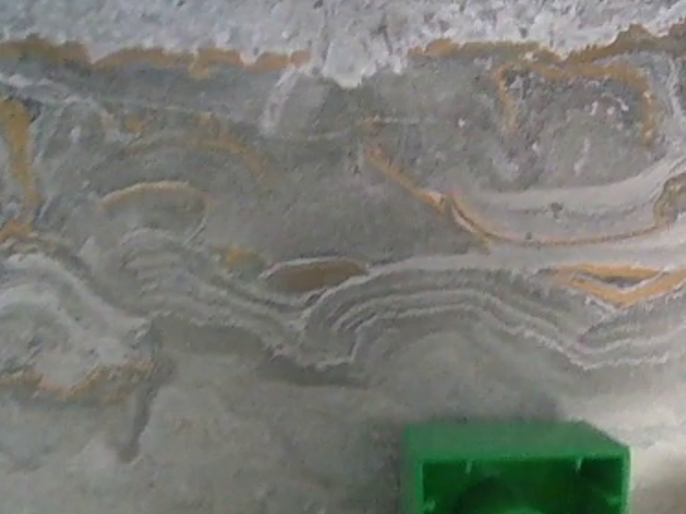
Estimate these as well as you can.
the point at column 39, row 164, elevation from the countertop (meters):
0.000
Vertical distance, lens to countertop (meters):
0.122
